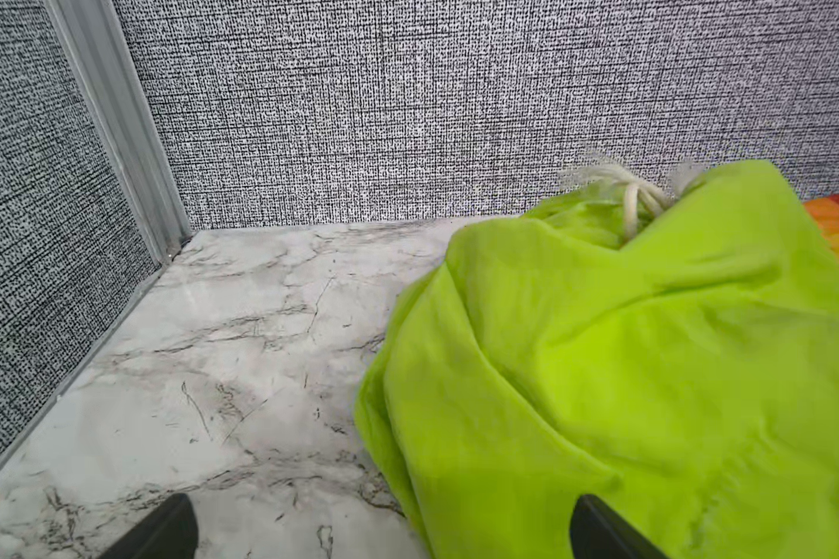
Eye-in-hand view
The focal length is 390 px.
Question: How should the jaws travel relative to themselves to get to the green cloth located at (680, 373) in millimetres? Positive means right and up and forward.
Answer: (96, 10, 37)

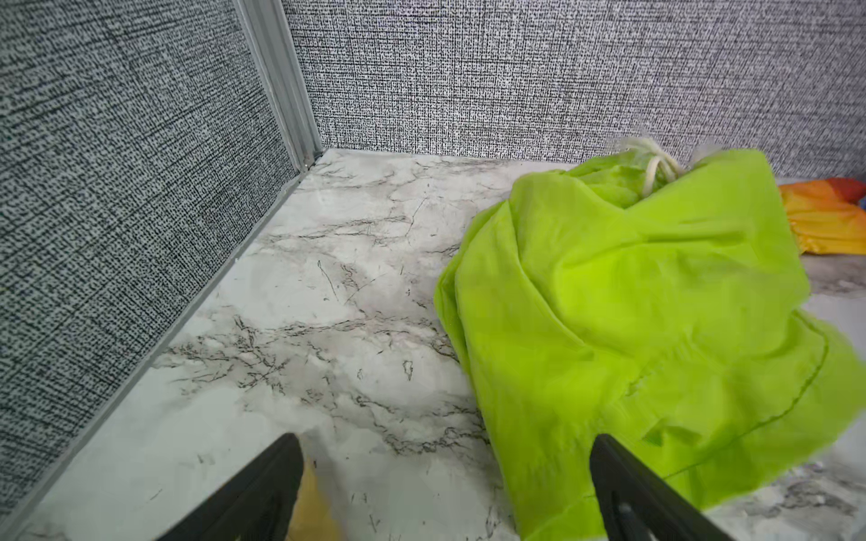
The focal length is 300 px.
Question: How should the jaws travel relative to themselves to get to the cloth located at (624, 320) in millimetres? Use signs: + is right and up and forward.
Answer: (89, 4, 61)

